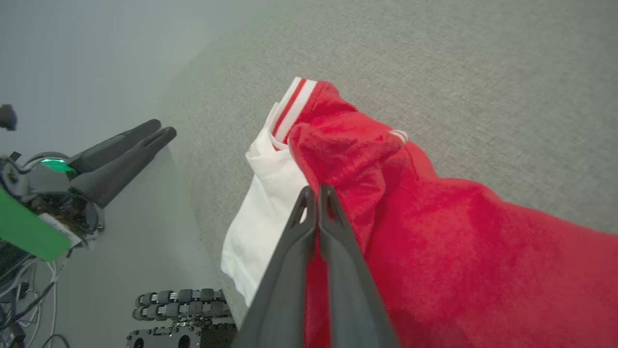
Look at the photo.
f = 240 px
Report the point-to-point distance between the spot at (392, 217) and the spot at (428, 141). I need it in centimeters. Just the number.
5.9
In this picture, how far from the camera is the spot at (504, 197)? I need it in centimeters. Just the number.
13.0
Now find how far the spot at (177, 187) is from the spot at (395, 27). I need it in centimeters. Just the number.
29.0
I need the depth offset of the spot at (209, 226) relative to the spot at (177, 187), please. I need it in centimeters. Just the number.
-6.0
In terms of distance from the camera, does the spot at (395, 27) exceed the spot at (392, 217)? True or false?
true
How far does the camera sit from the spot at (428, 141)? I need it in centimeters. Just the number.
16.2
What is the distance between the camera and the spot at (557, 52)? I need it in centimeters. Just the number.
16.2
